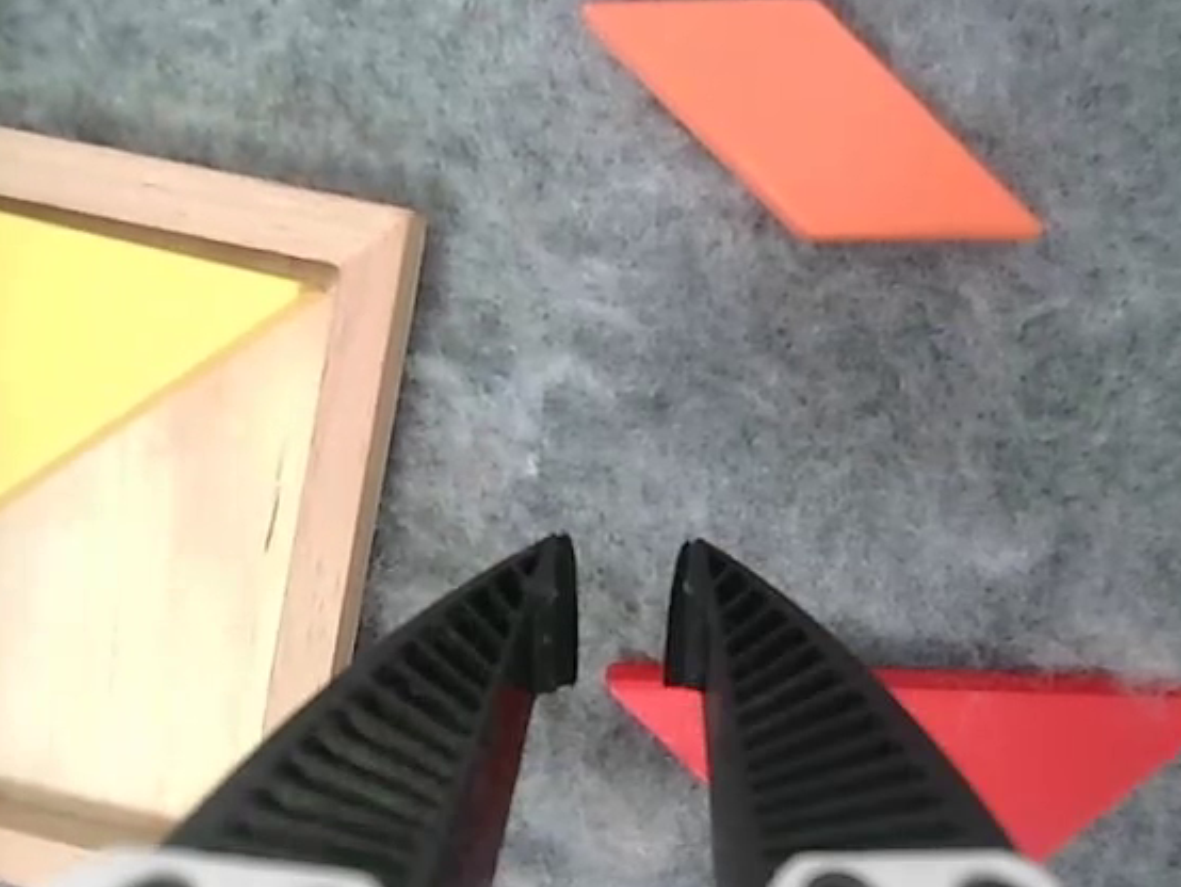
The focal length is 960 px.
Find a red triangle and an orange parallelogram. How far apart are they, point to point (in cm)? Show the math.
Red triangle: at (971, 740), depth ≈ 15.0 cm
Orange parallelogram: at (811, 120), depth ≈ 14.2 cm
Difference across the image ≈ 9.7 cm
Depth difference = 15.0 - 14.2 = 0.8 cm
Total distance = √(difference across the image² + depth difference²) = √(9.7² + 0.8²) = 9.7 cm
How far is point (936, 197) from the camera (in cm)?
14.2
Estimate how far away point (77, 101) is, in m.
0.16
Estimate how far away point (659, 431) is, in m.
0.15
